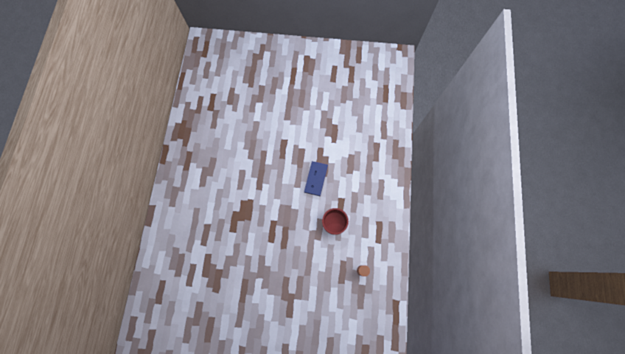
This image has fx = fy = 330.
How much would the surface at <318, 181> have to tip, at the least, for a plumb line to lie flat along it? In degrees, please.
89
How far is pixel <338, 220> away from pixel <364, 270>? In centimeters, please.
16.5
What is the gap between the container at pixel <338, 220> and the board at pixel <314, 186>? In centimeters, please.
5.3
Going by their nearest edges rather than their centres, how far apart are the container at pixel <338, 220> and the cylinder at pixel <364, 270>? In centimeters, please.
10.4
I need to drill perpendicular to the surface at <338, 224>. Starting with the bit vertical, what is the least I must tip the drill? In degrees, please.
0
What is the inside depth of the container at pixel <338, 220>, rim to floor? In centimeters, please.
4.1
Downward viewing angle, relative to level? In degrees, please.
75
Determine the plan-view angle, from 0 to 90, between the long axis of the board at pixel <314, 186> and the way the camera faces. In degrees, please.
16
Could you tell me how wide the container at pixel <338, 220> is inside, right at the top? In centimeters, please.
6.7
